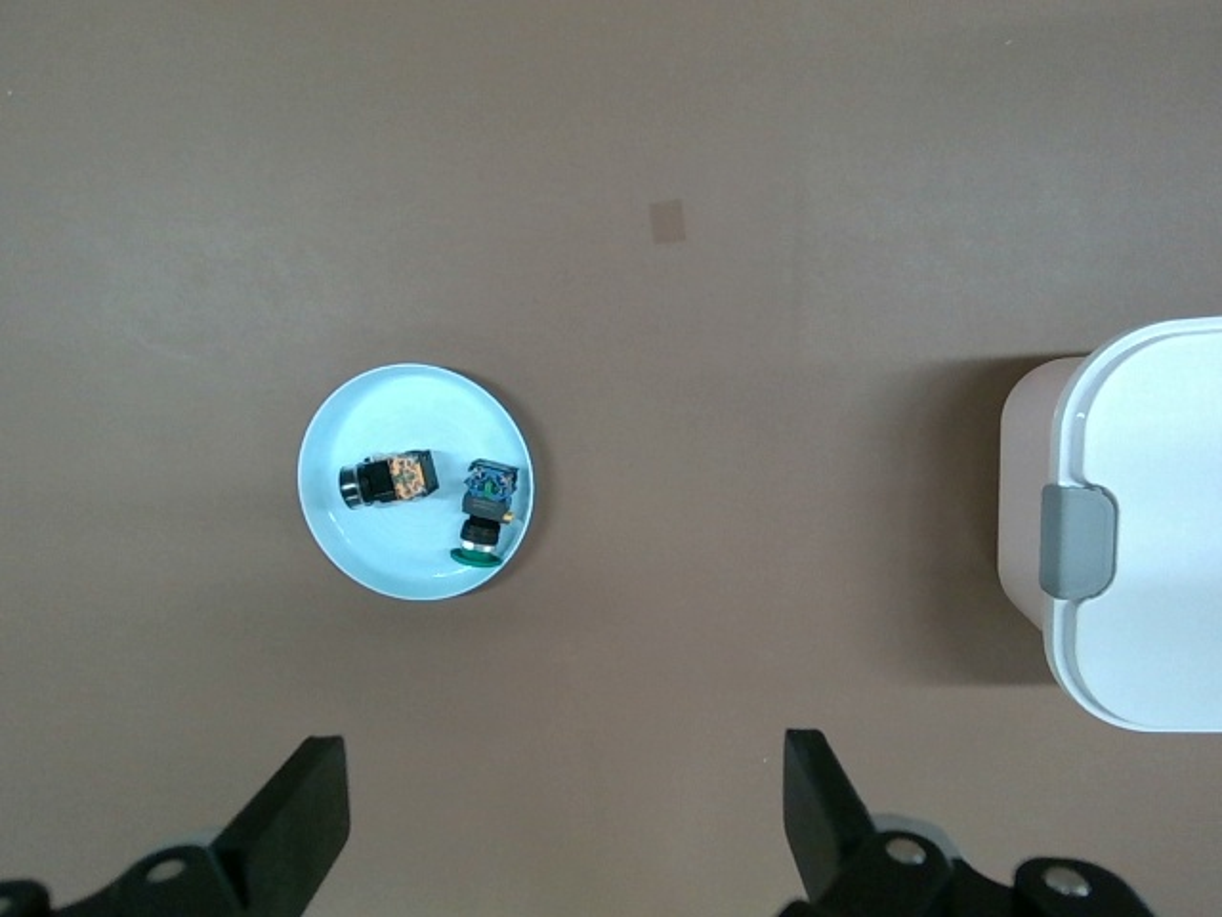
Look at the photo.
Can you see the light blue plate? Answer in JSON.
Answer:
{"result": true}
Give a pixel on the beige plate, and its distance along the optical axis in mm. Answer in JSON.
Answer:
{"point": null, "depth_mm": null}
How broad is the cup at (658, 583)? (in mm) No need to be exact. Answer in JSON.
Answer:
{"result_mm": null}
